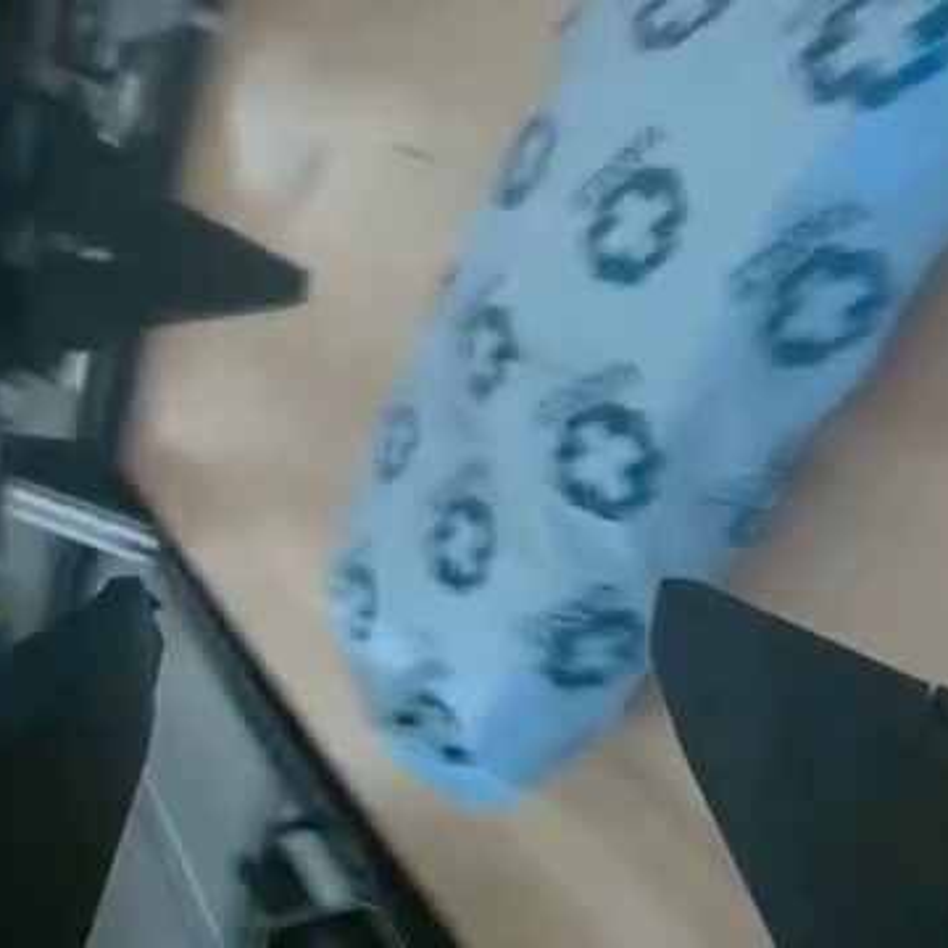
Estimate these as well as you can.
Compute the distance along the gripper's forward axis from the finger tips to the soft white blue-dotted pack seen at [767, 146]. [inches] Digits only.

2.3

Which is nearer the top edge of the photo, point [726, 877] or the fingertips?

the fingertips

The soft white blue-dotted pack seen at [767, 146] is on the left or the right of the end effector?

right

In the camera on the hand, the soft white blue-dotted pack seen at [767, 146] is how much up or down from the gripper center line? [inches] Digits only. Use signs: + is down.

-2.3

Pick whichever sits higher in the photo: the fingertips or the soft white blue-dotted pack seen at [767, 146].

the soft white blue-dotted pack seen at [767, 146]

